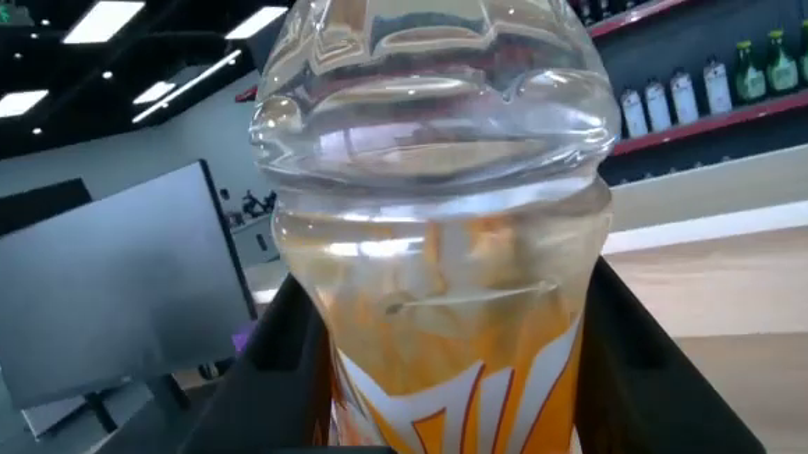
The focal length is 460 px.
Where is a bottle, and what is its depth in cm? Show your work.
Pixel: (780, 63)
Opposite edges: (782, 31), (782, 94)
Span in the image = 94 - 31 = 63 px
Actual span: about 19.8 cm
Depth = focal length * actual span / span in the image = 460 * 19.8 / 63 = 144.6 cm
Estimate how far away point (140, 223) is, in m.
0.650
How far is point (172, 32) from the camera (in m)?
3.590
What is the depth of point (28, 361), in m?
0.728
